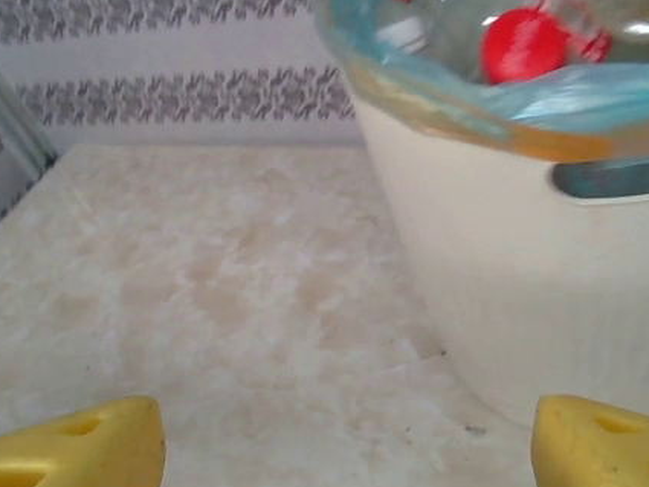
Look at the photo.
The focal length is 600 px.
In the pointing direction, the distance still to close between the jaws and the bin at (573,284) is 6.4 in.
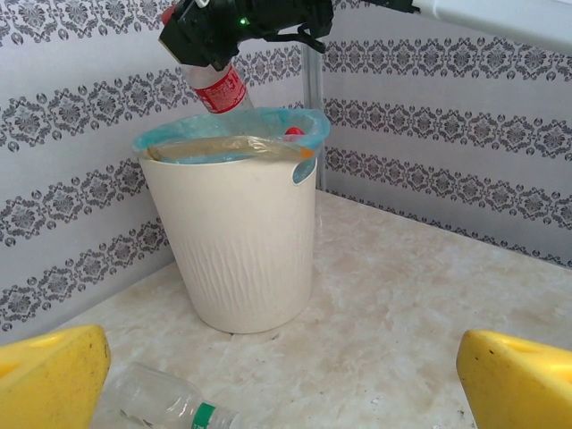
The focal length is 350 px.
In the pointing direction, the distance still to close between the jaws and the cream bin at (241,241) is 13.0 in.
